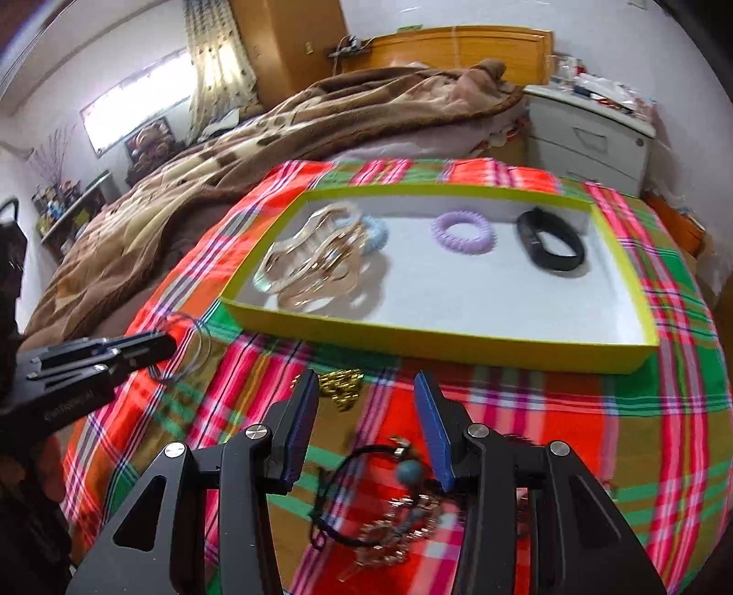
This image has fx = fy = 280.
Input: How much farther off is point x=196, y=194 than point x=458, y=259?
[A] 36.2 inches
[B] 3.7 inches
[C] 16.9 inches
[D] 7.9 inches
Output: D
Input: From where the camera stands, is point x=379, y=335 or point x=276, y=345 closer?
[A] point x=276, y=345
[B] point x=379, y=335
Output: B
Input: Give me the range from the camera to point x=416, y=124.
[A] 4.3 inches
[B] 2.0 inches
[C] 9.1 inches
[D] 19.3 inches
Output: D
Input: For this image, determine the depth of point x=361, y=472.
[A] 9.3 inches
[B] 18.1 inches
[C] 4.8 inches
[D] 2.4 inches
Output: C
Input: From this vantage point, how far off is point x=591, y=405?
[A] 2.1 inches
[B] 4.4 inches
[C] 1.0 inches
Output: B
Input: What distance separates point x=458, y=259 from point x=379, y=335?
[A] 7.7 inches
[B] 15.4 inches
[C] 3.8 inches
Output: C
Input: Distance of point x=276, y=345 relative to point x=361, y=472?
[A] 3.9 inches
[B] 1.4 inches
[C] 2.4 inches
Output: A
